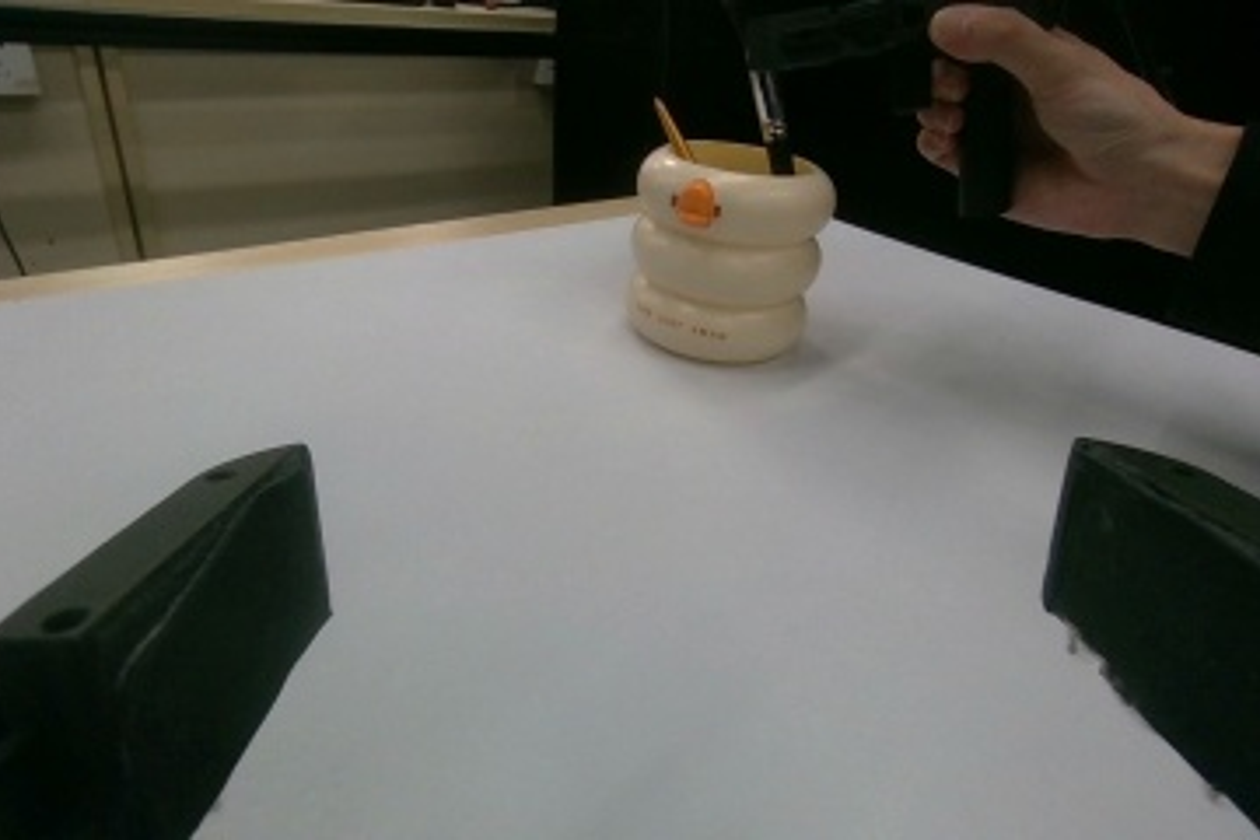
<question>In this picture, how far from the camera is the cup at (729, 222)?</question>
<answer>0.360 meters.</answer>
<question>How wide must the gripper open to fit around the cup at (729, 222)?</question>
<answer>0.095 meters.</answer>
